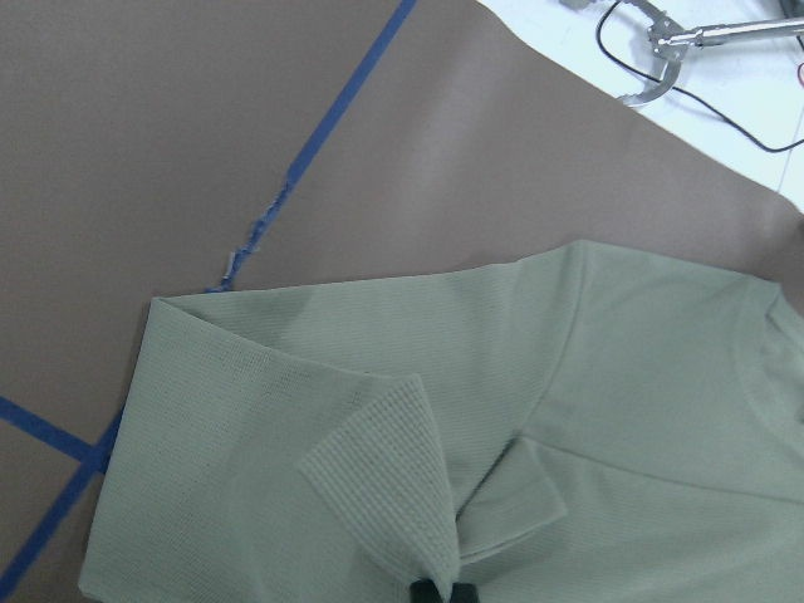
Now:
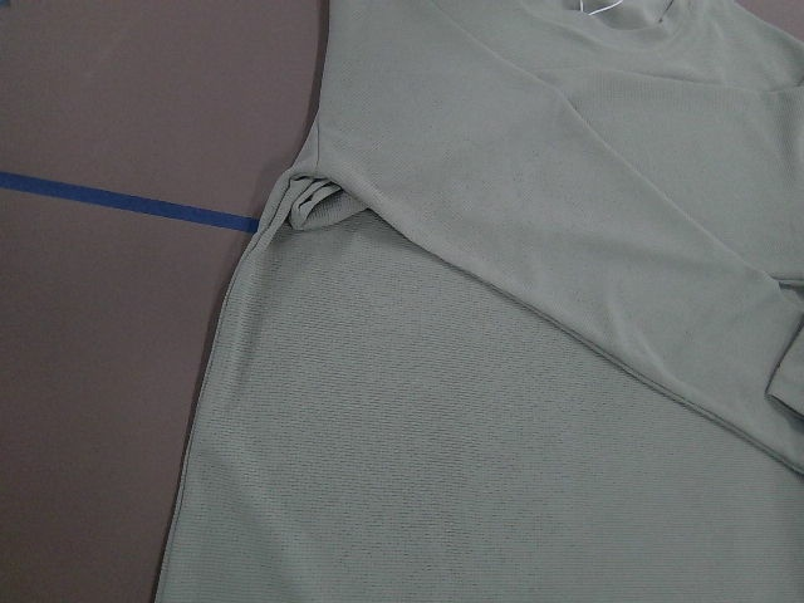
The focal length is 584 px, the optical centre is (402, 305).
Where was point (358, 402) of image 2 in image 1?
out of view
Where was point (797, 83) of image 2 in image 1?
out of view
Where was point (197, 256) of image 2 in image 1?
out of view
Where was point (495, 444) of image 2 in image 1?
out of view
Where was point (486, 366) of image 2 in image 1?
out of view
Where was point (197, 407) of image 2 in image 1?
out of view
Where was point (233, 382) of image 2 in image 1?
out of view
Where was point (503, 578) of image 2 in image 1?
out of view
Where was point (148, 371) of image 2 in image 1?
out of view
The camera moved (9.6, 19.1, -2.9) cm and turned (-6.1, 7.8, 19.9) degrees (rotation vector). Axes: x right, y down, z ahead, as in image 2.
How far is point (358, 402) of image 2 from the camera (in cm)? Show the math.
In image 1: out of view, so can't triangulate
Depth by eye ≈ 36.5 cm
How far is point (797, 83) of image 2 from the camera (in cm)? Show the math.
In image 1: out of view, so can't triangulate
Depth by eye ≈ 54.7 cm
